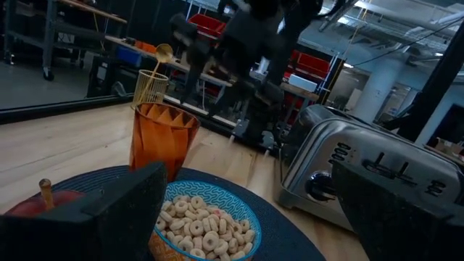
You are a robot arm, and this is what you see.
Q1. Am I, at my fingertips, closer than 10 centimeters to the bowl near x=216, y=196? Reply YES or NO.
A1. NO.

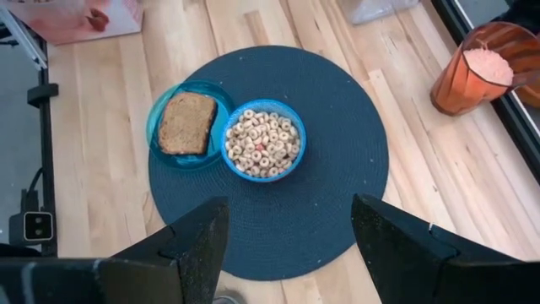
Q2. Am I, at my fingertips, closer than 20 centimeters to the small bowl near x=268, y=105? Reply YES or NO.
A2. NO.

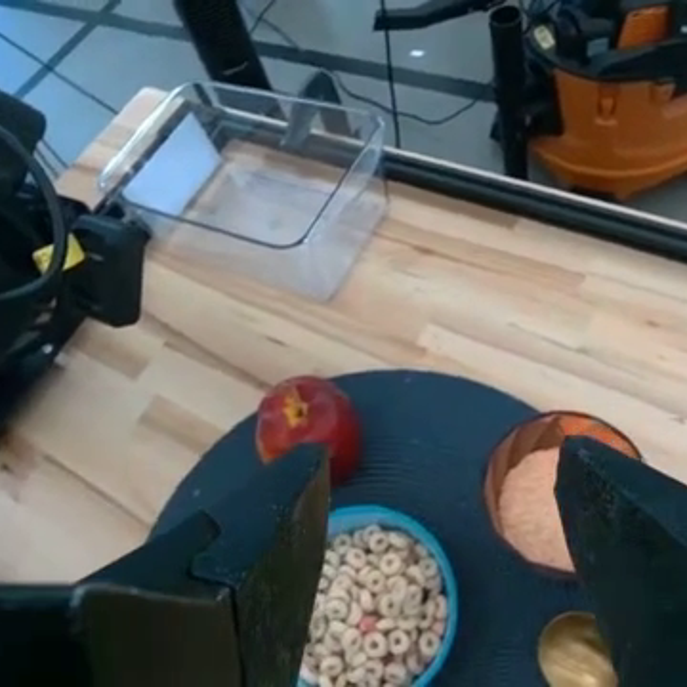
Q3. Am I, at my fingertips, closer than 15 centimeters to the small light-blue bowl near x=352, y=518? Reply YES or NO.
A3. NO.

